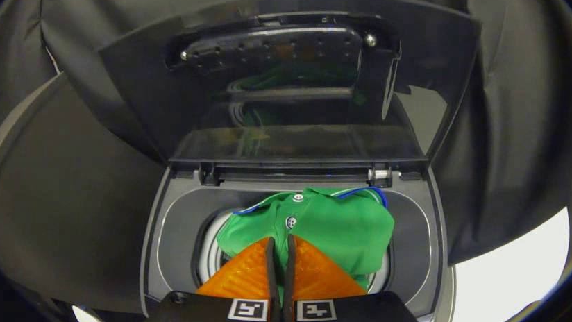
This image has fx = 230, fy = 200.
Estimate the distance from the camera to pixel (309, 246).
5.1 inches.
Tell me the distance between the camera and the grey top-loading washing machine @ (169, 251).
10.8 inches.
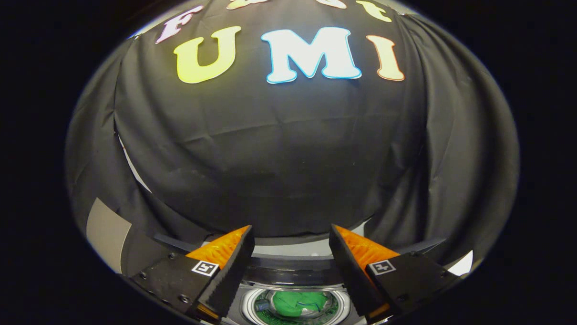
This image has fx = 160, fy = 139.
Estimate the distance from the camera to pixel (361, 158).
28.6 inches.
Tell me the distance between the camera and pixel (243, 68).
19.8 inches.
